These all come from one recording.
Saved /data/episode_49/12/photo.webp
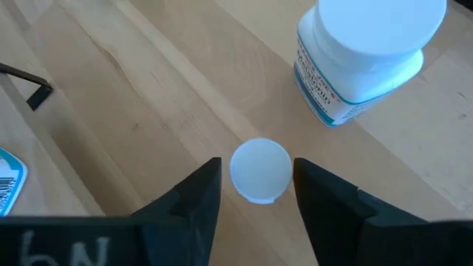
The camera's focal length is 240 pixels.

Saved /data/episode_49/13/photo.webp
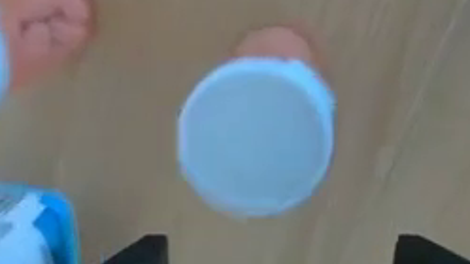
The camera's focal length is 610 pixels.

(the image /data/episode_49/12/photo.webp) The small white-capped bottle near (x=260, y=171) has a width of 2.5 cm.
